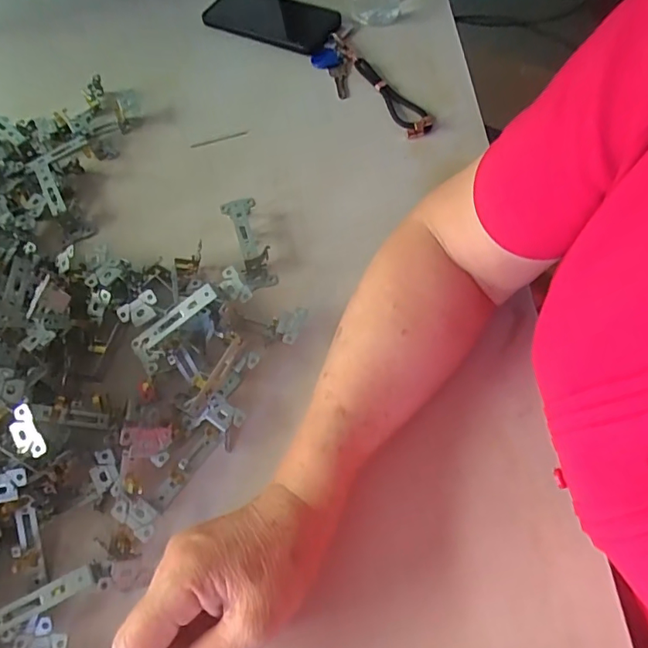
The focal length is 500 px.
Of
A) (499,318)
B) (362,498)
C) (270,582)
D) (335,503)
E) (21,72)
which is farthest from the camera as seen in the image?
(21,72)

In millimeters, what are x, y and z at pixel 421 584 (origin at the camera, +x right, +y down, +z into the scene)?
(63, 169, 326)

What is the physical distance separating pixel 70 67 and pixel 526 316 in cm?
83.7

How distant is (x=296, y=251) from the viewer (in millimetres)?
462

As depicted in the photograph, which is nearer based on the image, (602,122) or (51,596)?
(602,122)

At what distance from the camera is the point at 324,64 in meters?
0.591

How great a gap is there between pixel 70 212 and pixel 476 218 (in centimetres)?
37.1

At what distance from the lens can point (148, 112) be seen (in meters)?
0.549

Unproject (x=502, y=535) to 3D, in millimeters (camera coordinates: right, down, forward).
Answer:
(120, 143, 339)

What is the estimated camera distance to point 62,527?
0.355m

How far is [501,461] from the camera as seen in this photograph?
0.359m

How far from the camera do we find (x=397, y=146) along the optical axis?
0.513 meters

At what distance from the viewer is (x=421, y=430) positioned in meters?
0.360

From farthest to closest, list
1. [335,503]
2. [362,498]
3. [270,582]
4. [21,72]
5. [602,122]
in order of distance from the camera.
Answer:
[21,72] > [362,498] > [335,503] > [270,582] > [602,122]

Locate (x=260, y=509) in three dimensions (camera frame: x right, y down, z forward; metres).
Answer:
(-0.038, 0.111, 0.300)

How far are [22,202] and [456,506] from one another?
1.552 ft

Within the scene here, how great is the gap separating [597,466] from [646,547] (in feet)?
0.132

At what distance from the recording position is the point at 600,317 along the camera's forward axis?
25.7cm

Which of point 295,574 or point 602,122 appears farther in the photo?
point 295,574

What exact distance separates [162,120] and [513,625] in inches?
22.25

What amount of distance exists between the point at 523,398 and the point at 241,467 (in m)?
0.221

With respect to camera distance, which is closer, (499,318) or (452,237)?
(452,237)

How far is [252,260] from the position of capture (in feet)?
1.440
